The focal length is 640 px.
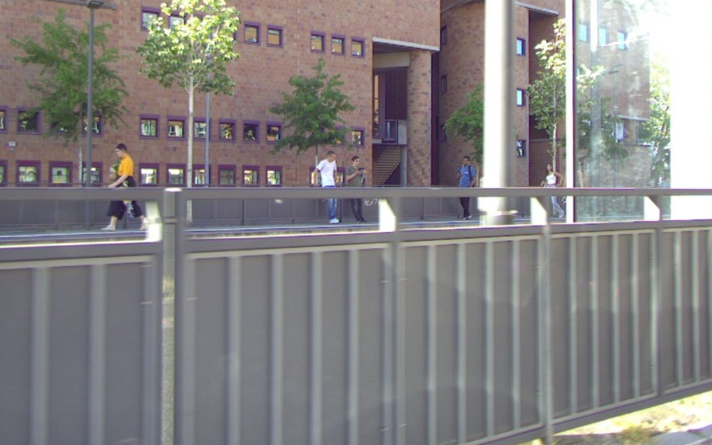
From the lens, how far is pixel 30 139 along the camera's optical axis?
76.9ft

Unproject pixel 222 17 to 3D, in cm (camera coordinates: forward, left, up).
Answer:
(1321, 287, 422)

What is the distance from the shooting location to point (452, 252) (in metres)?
11.5

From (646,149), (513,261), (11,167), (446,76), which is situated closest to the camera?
(513,261)

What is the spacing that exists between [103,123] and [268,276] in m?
19.4

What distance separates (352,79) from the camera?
32092 mm

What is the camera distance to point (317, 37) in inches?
1305

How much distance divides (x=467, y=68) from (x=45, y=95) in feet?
97.2

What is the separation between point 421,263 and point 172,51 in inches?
266

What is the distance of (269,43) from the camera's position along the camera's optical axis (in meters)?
29.3

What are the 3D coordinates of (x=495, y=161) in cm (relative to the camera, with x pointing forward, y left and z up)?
(250, -53, 23)

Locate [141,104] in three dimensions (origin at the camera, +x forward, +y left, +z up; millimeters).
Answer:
(25888, 9046, 4756)

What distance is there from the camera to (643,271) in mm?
2791

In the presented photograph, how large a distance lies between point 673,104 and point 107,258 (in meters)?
7.93

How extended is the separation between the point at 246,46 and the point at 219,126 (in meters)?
5.04

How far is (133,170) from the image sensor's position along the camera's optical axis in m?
12.0

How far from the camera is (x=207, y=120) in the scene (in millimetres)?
27664

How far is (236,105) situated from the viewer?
93.3 ft

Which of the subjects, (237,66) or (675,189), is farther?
(237,66)

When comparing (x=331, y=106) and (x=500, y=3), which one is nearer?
(x=500, y=3)

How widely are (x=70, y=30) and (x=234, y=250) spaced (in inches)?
606

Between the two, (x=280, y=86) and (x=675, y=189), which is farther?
(x=280, y=86)

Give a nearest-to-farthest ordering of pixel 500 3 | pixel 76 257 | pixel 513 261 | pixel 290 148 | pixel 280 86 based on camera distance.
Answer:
pixel 500 3 → pixel 76 257 → pixel 513 261 → pixel 280 86 → pixel 290 148
